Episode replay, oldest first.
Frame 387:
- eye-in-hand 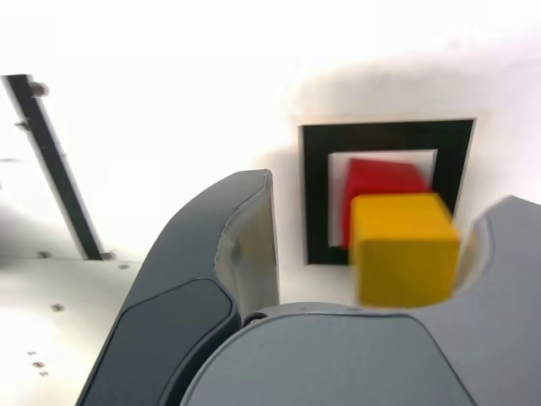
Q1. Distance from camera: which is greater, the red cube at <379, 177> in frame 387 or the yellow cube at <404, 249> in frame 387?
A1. The red cube.

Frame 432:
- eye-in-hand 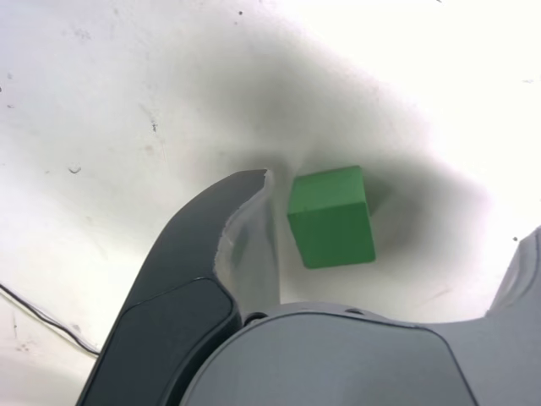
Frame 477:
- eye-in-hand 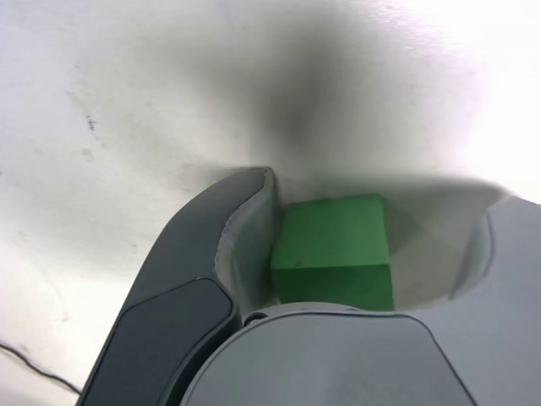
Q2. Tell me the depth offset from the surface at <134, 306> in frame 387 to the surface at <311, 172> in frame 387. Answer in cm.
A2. 14.1 cm.

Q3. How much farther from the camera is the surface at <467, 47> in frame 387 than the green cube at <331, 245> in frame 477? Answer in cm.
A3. 5.0 cm.

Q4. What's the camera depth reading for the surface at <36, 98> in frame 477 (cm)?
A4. 13.9 cm.

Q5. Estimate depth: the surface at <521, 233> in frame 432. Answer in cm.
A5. 19.7 cm.

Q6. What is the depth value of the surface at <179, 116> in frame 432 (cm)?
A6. 19.4 cm.

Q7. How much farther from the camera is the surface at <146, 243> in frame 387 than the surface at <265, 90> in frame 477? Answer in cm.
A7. 14.4 cm.

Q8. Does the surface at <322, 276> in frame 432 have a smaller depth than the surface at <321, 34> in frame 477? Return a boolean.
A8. False

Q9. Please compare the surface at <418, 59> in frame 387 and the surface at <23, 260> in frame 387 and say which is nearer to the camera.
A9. The surface at <418, 59> in frame 387.

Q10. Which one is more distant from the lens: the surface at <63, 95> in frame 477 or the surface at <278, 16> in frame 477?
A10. The surface at <63, 95> in frame 477.

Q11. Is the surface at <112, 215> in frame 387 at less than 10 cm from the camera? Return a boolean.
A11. False

